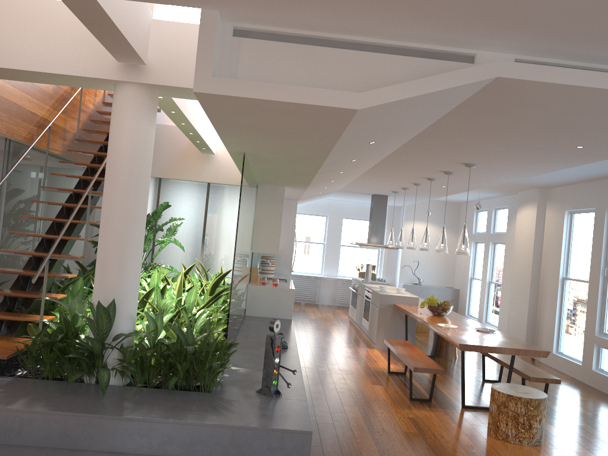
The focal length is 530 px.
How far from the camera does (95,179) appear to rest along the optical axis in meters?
5.08

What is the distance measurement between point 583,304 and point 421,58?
5.76 meters

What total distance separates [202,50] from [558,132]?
270cm

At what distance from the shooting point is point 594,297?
6.94m

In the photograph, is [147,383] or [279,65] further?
[147,383]

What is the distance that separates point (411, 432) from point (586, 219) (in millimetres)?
4705

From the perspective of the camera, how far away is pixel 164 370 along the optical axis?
3.86 metres

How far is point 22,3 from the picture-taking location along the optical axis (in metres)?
3.81

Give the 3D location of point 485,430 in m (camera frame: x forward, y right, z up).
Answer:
(4.70, 1.62, -1.81)

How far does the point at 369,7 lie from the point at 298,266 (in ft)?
34.3

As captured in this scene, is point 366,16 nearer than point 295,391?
Yes

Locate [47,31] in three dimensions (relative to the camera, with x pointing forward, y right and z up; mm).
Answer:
(3818, -1858, 1427)

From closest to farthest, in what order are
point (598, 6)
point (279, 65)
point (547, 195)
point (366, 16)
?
point (598, 6) → point (366, 16) → point (279, 65) → point (547, 195)

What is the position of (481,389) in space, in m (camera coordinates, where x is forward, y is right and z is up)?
(6.13, 2.06, -1.88)

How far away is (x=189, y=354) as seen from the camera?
388cm

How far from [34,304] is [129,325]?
1.30 m

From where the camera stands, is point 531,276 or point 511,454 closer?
point 511,454

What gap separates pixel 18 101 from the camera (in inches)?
205

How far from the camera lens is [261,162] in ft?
17.3

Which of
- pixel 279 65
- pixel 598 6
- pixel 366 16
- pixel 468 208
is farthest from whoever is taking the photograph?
pixel 468 208

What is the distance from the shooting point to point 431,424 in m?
4.73

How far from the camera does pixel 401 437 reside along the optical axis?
14.2 ft

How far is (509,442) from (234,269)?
278cm
